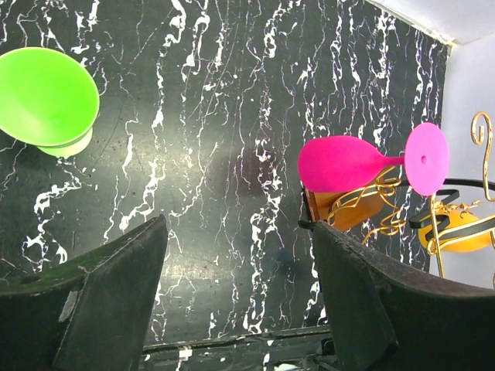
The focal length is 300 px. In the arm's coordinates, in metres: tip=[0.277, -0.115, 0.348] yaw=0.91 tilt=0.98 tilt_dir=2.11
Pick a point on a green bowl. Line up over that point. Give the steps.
Green bowl: pixel (49, 93)
Where the gripper would land: (132, 202)
Error right in the picture ≈ -0.098 m
Error up in the picture ≈ 0.115 m
Picture right, in the arm's axes = (cos(yaw), sin(yaw)) = (cos(0.91), sin(0.91)) = (0.614, 0.790)
Picture up, in the arm's axes = (-sin(yaw), cos(yaw)) = (-0.790, 0.614)
Move = error right × picture right + error up × picture up = -0.098 × (0.614, 0.790) + 0.115 × (-0.790, 0.614) = (-0.151, -0.007) m
Target = tip + move = (0.277, -0.115) + (-0.151, -0.007) = (0.126, -0.122) m
Length of the move = √((-0.151)² + (-0.007)²) = 0.151 m
Lined up to begin with (within 0.02 m)? 0.151 ≥ 0.02, so no
